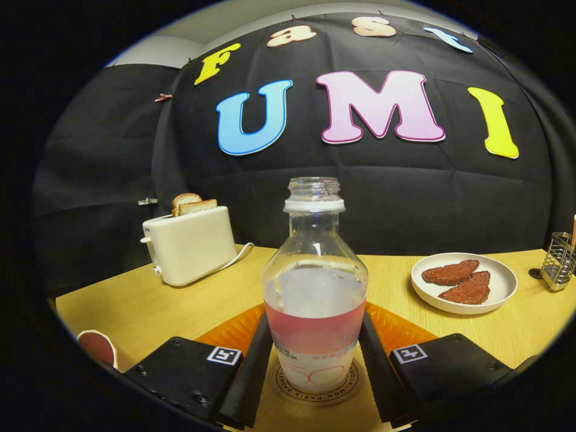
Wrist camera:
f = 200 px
lens-to-bottle at (x=315, y=282) distance (millimetres) = 86
depth separation the surface at (x=431, y=131) to the surface at (x=300, y=108) (millimetres) = 148
the surface at (x=261, y=260) depth (from camera) (millimetres) = 479
sensor-to-surface at (x=264, y=168) distance (millimetres) = 580
farther from lens, the surface at (x=172, y=142) or the surface at (x=196, y=209) = surface at (x=172, y=142)
range to the surface at (x=416, y=131) (millimetres) = 369
distance between the surface at (x=264, y=168) and the bottle at (x=315, y=282) (millimetres) = 541
